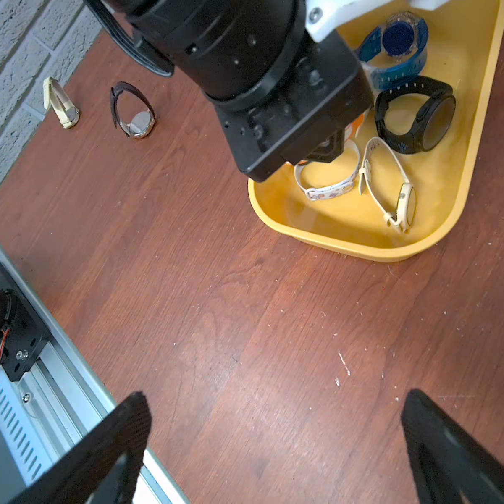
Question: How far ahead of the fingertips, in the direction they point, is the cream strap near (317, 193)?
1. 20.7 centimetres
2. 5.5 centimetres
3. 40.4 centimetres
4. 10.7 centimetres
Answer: 1

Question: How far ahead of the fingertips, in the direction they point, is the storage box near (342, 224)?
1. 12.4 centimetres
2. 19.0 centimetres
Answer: 2

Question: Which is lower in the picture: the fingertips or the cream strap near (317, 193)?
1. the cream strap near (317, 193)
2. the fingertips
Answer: 2

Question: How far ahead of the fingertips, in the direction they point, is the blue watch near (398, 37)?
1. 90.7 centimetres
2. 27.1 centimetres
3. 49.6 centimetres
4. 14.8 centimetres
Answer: 2

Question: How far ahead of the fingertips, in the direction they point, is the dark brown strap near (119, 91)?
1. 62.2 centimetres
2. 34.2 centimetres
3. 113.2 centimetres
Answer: 2

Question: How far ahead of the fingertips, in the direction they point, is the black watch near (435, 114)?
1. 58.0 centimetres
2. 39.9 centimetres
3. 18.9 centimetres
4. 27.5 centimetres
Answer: 3

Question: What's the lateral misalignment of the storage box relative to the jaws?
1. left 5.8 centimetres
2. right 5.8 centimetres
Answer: 2

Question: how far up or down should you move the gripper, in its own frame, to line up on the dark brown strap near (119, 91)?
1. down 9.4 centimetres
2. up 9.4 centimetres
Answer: 2

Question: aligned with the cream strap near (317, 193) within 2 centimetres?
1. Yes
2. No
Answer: 2

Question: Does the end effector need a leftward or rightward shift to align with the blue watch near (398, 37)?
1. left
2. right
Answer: 2

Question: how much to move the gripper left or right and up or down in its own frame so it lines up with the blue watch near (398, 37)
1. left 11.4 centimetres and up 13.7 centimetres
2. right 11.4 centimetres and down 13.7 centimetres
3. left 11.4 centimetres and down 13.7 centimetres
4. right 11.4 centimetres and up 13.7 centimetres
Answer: 4

